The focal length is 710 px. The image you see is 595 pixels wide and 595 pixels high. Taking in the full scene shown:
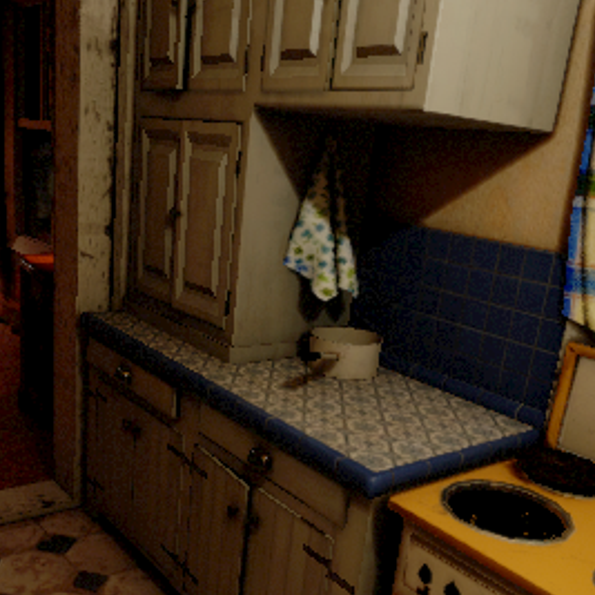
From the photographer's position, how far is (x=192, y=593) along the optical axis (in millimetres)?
2079

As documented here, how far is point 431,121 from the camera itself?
1.85 meters

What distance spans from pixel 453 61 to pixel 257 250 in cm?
79

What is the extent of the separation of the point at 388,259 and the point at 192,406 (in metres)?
0.77

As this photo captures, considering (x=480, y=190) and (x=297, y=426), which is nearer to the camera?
(x=297, y=426)

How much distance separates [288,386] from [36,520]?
1.31 metres

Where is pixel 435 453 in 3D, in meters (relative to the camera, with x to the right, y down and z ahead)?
(0.31, 0.36, 1.62)

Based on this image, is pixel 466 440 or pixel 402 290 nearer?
pixel 466 440

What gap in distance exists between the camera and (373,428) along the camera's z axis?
1731 millimetres

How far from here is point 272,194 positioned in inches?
83.3

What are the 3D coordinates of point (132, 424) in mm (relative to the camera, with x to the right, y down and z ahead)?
(-557, 433, 2338)

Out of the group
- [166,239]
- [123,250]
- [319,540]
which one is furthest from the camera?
[123,250]

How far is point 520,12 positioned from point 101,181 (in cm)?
149

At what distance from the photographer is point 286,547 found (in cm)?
172

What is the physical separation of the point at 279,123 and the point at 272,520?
3.60 feet

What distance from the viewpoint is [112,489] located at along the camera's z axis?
2.49 m

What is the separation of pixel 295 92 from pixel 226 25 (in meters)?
0.36

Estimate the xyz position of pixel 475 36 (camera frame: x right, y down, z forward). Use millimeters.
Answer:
(373, -541, 1601)

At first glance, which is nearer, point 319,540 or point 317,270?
point 319,540

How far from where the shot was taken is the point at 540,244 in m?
1.92

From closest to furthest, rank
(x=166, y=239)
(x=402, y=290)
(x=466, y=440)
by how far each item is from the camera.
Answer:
(x=466, y=440), (x=402, y=290), (x=166, y=239)

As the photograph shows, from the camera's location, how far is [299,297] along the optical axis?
2.27 m

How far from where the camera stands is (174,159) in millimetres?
2344
